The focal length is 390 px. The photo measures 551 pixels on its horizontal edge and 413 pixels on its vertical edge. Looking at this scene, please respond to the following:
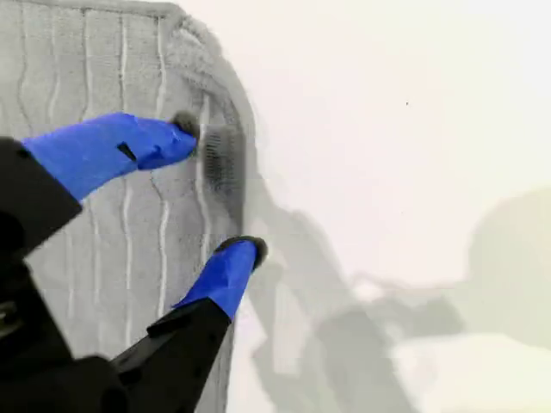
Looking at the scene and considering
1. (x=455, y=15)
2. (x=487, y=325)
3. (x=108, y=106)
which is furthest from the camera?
(x=108, y=106)

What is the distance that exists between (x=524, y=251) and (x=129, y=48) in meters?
0.154

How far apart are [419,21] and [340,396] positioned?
5.64 inches

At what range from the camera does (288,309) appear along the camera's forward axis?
16.5 cm

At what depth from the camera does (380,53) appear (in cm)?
11.1

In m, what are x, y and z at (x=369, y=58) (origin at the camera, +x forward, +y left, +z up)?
(0.113, -0.026, 0.042)

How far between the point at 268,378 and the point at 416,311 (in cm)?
8.2

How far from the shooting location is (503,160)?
0.358ft

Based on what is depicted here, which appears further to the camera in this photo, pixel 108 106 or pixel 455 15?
pixel 108 106

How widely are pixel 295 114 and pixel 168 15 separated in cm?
5.8

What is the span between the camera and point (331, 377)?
6.48 inches

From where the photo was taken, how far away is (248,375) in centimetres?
18.8

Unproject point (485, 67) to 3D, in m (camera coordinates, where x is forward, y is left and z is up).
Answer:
(0.101, -0.053, 0.036)

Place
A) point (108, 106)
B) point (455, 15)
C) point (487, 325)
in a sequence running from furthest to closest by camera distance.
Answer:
point (108, 106) → point (487, 325) → point (455, 15)

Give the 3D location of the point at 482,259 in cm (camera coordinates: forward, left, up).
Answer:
(12.2, -6.4, -1.7)

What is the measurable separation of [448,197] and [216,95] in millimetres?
87

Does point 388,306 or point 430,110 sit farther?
point 388,306

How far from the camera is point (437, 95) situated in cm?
10.9

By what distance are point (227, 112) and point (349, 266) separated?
73 millimetres

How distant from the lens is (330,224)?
143 millimetres

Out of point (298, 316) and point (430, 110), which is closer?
point (430, 110)

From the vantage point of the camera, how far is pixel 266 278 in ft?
0.542

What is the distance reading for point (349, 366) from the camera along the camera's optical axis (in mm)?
159
